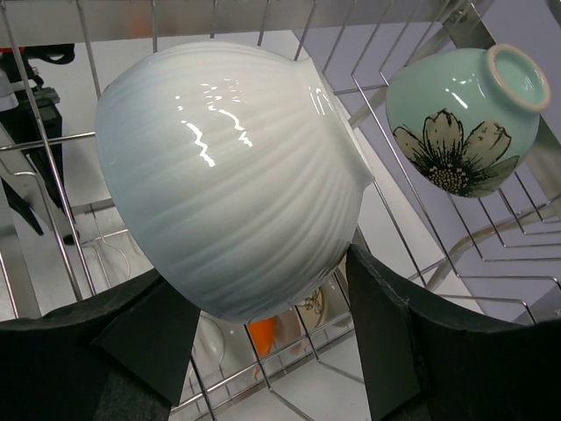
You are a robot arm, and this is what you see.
Locate a white bowl and estimate the distance from the camera (mm). If something is missing from the image, reply "None". [228, 167], 91 millimetres
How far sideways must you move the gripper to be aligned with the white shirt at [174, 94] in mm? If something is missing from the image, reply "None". None
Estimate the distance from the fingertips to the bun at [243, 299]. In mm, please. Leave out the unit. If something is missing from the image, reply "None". None
